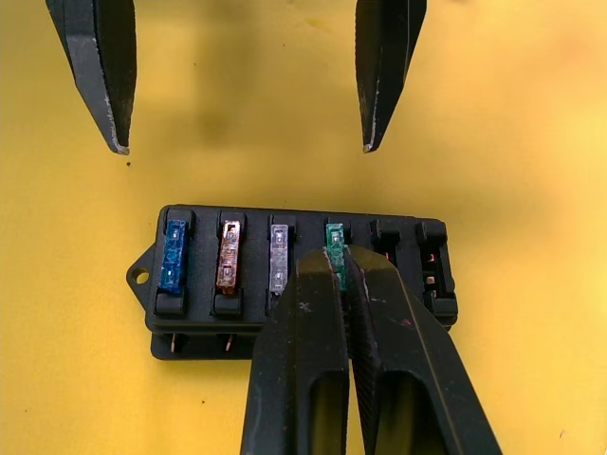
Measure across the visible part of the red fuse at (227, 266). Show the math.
Actual size ≈ 2.2 cm
Opposite edges: (225, 293), (231, 221)
Apparent size = √((231 − 225)² + (293 − 221)²) = 72 px
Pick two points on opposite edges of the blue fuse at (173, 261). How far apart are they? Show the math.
Actual size ≈ 2.2 cm
Opposite edges: (169, 292), (179, 219)
Apparent size = √((179 − 169)² + (292 − 219)²) = 74 px
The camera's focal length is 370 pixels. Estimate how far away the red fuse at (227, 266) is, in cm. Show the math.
Distance = focal length × actual size ÷ apparent size = 370 × 2.2 ÷ 72 = 11.3 cm
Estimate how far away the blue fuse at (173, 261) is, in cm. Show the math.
Distance = focal length × actual size ÷ apparent size = 370 × 2.2 ÷ 74 = 11.0 cm
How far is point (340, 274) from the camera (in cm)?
9.2
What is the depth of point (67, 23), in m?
0.095
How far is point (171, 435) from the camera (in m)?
0.112
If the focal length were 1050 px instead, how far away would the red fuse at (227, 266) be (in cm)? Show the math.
Distance = focal length × actual size ÷ apparent size = 1050 × 2.2 ÷ 72 = 32.1 cm
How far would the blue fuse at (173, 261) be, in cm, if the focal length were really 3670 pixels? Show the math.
Distance = focal length × actual size ÷ apparent size = 3670 × 2.2 ÷ 74 = 109.1 cm
